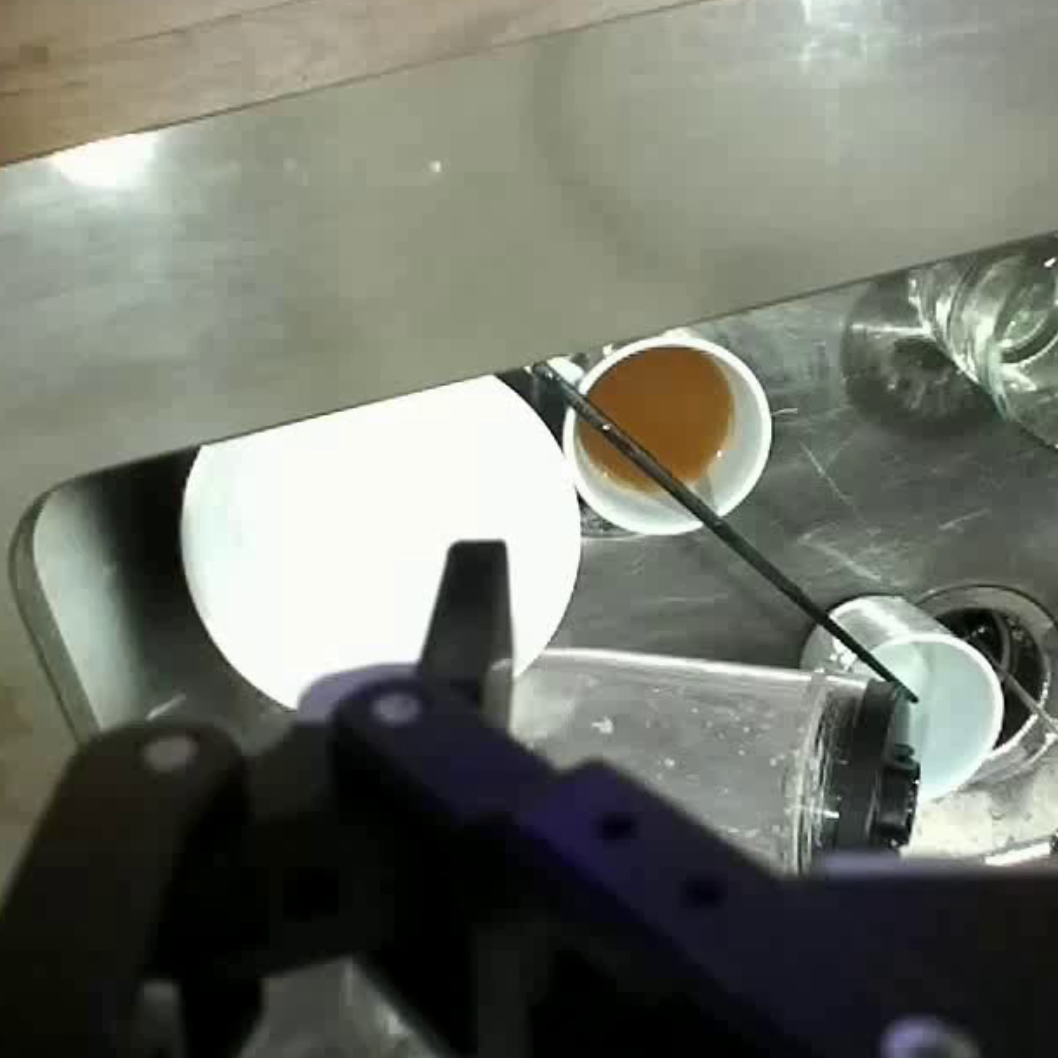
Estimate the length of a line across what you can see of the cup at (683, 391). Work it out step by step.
Physical size ~ 5.3 cm
Edges: (640, 440), (722, 348)
Size in the image = sqrt((722 - 640)**2 + (440 - 348)**2) = 123 px
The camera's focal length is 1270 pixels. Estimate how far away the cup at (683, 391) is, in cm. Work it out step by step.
Depth = focal length * physical size / size in the image = 1270 * 5.3 / 123 = 54.7 cm
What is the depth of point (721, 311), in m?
0.405
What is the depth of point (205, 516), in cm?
51.3
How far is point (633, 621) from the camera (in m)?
0.644
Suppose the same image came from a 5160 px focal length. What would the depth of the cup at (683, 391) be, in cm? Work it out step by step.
Depth = focal length * physical size / size in the image = 5160 * 5.3 / 123 = 222.3 cm
